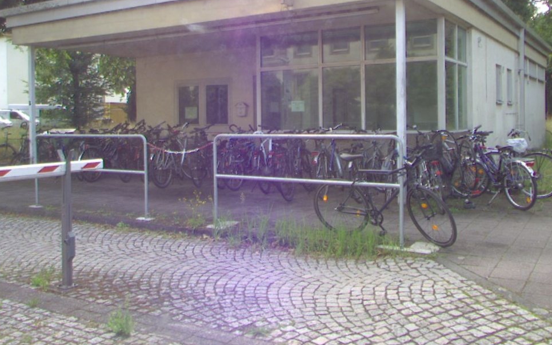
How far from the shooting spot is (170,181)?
10975 millimetres

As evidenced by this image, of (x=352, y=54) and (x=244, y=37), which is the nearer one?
(x=244, y=37)

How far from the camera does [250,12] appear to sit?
936 cm

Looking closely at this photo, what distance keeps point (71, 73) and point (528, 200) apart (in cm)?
4064

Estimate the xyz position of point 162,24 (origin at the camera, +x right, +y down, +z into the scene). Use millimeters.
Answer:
(-2167, -2708, 10390)

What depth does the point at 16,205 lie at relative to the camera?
9278 mm

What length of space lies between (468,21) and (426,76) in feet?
11.8

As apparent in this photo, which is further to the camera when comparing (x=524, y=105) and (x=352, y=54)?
(x=524, y=105)

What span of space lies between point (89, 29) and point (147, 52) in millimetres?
3379

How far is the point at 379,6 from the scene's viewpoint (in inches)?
346

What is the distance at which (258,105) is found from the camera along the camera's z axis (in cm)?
1187

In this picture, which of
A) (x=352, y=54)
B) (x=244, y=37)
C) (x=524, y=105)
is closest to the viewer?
(x=244, y=37)

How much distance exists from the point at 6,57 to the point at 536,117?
5003 centimetres

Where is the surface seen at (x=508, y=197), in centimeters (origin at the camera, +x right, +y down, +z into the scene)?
(332, 34, 827)

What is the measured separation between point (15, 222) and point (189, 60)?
784 cm

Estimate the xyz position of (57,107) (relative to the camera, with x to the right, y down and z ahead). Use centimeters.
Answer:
(-1915, -542, 4794)

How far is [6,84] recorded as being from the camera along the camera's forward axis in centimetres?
5397

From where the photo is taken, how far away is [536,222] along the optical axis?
733 centimetres

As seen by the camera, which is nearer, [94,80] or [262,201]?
[262,201]

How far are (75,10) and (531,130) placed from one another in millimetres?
14872

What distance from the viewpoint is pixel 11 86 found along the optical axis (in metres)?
54.1

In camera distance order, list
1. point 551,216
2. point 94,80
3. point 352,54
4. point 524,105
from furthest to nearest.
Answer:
1. point 94,80
2. point 524,105
3. point 352,54
4. point 551,216

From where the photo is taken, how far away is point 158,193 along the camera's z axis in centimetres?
1020
